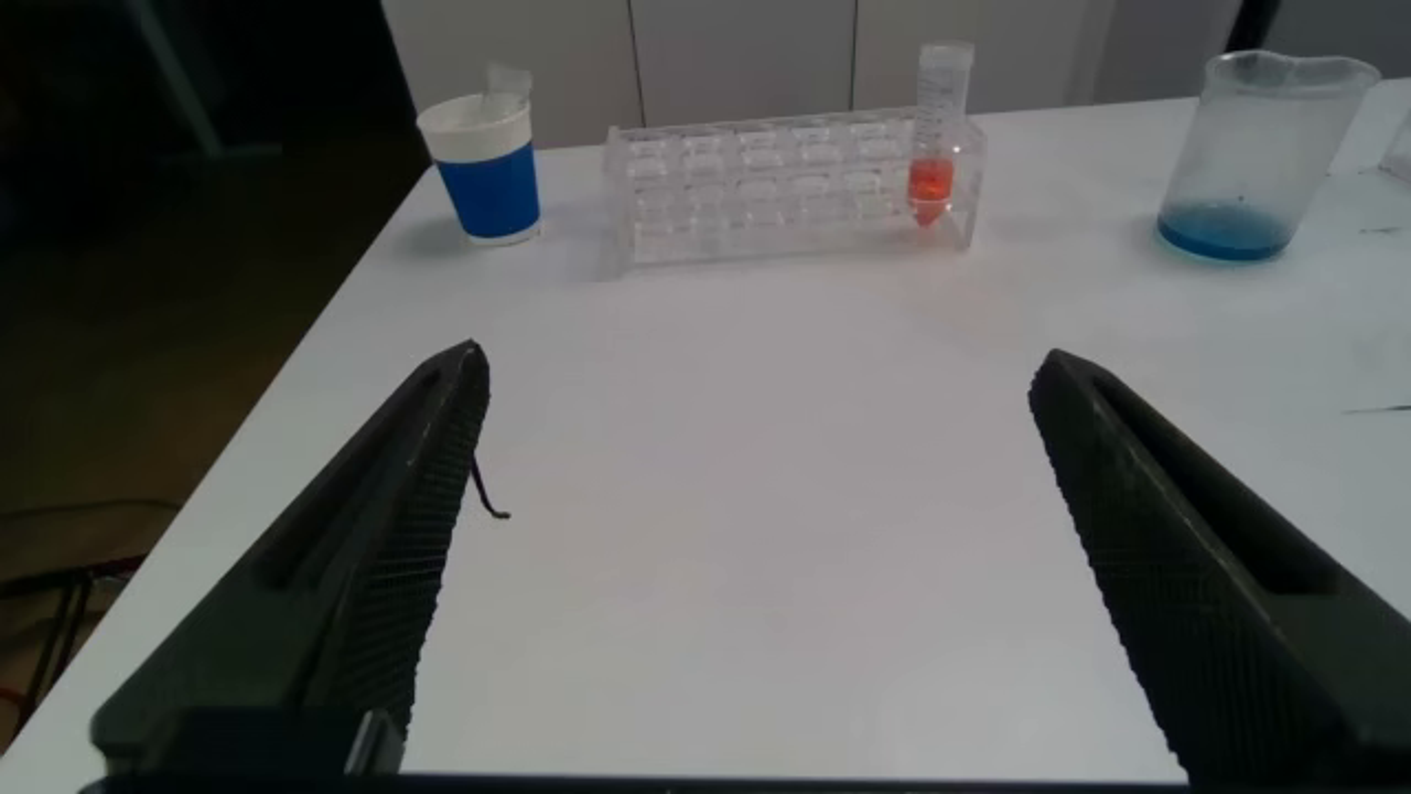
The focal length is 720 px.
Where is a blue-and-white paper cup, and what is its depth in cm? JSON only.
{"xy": [481, 151], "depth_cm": 47.8}
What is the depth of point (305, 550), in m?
0.078
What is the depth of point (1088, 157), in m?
0.565
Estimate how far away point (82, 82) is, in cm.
249.2
